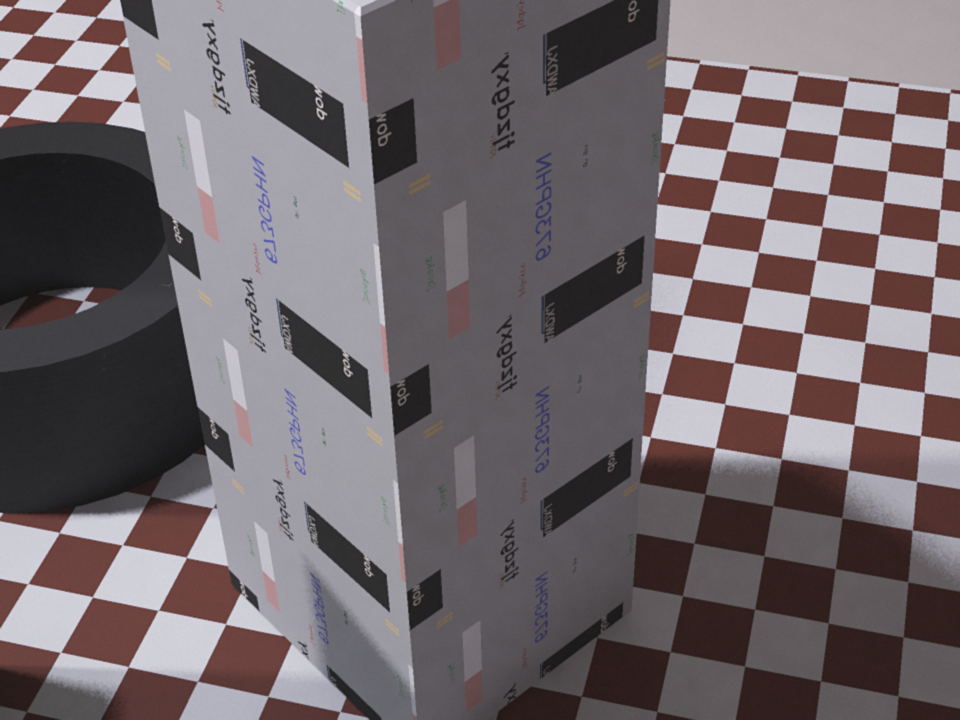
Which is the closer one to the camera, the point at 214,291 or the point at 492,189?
the point at 492,189

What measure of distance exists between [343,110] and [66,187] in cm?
23.2

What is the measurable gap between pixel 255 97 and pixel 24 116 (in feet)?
1.027

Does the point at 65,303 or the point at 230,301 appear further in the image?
the point at 65,303

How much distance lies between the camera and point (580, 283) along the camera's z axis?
0.964 ft

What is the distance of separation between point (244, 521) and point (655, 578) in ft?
0.330

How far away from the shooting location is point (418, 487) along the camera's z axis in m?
0.291

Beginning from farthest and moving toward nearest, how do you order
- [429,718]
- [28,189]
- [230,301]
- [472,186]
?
[28,189], [429,718], [230,301], [472,186]

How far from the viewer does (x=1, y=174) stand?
44.4 centimetres

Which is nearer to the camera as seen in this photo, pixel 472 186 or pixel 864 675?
pixel 472 186

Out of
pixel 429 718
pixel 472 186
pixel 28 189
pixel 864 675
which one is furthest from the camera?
pixel 28 189

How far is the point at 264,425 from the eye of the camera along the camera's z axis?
1.056ft

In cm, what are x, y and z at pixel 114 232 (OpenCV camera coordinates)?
(-10.5, -3.7, 45.8)

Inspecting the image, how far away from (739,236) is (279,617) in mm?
197

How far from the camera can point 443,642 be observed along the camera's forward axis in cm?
32.5

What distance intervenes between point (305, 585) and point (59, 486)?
3.50 inches

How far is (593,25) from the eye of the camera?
0.851 feet

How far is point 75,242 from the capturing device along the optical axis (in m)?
0.463

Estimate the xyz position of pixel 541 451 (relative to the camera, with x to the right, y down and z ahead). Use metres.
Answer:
(0.012, 0.018, 0.314)

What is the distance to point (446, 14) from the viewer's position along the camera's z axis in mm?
235

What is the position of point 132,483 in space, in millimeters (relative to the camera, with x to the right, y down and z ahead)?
(-90, 32, 410)

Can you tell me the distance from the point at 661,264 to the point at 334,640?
0.586 ft

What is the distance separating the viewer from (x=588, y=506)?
0.338 m
